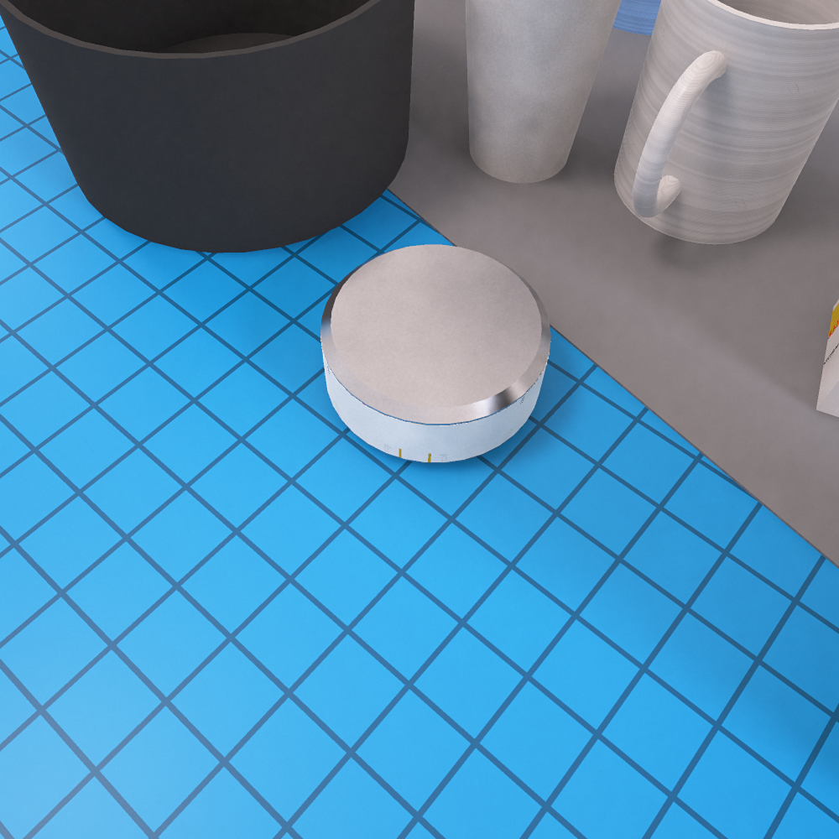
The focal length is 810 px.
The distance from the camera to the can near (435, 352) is 11 in.
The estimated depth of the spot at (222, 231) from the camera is 14 in.
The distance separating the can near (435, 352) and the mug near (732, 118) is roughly 6 in.
